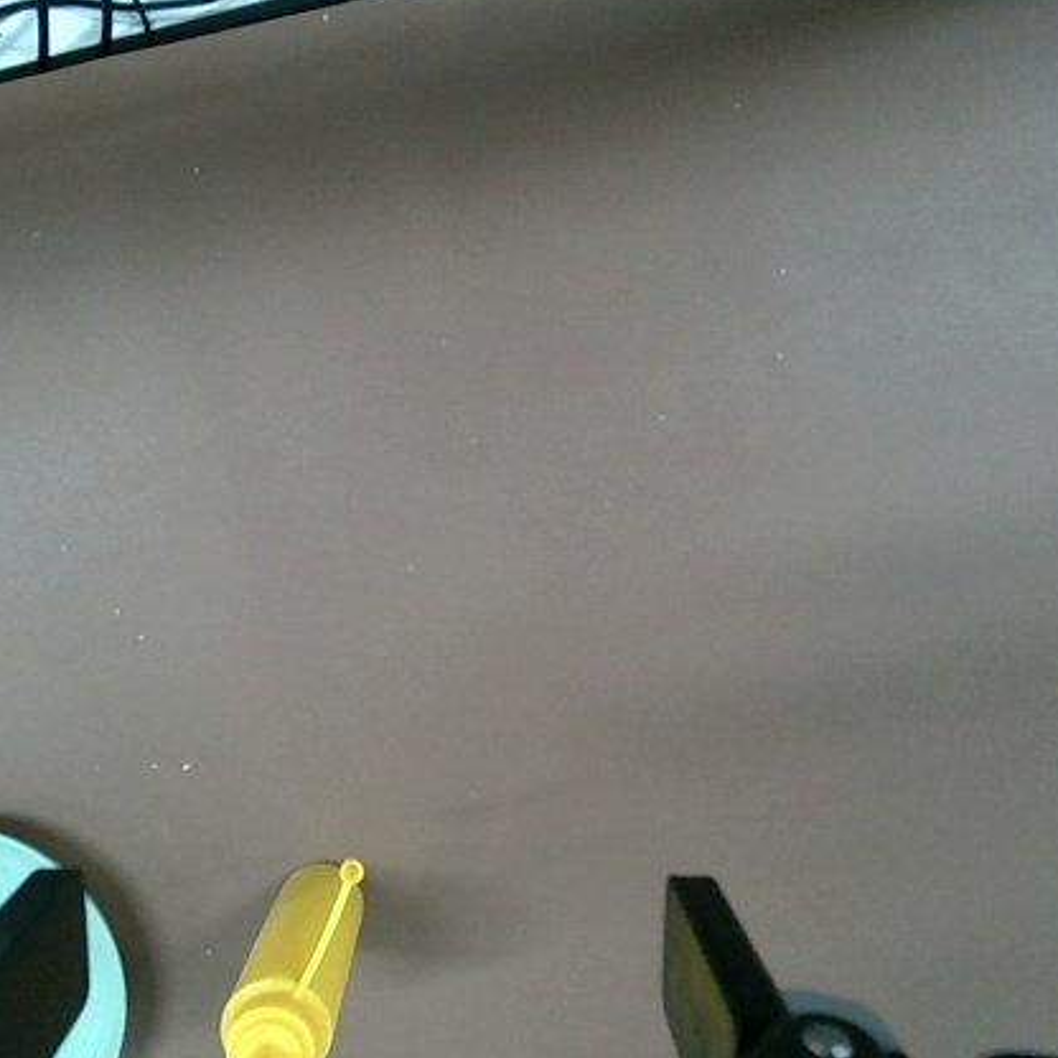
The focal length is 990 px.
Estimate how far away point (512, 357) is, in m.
0.539
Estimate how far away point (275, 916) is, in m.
0.496
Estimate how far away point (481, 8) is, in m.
0.531
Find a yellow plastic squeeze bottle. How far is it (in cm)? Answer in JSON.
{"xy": [278, 1023], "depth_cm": 40.4}
